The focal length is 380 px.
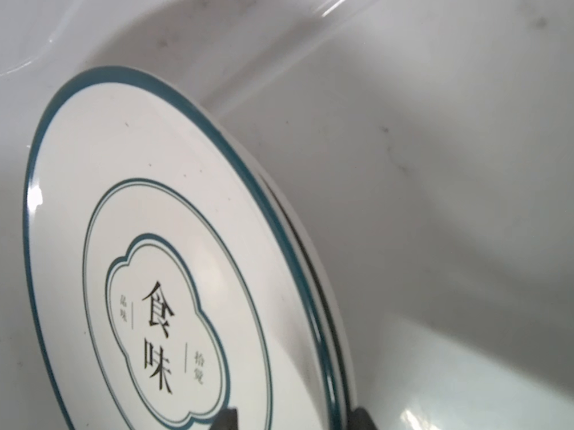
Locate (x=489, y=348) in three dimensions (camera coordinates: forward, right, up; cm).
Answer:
(10.3, 5.4, -3.3)

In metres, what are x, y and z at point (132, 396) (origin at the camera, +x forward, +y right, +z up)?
(0.185, -0.073, -0.081)

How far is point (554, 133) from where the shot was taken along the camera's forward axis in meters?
0.084

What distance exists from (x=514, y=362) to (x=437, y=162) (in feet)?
0.173

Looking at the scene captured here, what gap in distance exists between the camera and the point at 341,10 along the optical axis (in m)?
0.102

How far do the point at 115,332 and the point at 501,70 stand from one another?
0.597 feet

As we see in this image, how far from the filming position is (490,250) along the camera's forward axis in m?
0.097

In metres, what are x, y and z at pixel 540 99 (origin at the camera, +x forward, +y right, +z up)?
(0.084, 0.056, 0.024)

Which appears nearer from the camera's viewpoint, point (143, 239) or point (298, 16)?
point (298, 16)

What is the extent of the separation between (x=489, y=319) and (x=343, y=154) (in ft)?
0.187

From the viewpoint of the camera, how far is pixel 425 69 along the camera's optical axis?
0.095 m

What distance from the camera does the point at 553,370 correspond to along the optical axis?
9.5 centimetres

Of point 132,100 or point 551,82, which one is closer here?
point 551,82

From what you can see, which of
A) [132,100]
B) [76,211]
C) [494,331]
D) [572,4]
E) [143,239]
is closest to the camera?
[572,4]

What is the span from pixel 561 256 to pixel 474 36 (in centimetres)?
5.2

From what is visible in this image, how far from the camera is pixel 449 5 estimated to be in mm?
89

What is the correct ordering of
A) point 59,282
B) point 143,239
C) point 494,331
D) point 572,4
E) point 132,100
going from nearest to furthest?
point 572,4 < point 494,331 < point 132,100 < point 143,239 < point 59,282

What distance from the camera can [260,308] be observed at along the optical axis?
0.127m

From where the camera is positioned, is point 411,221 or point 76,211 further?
point 76,211

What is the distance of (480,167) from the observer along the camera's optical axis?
0.306 feet

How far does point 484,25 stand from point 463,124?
21mm

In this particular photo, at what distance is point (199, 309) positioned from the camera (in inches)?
5.66
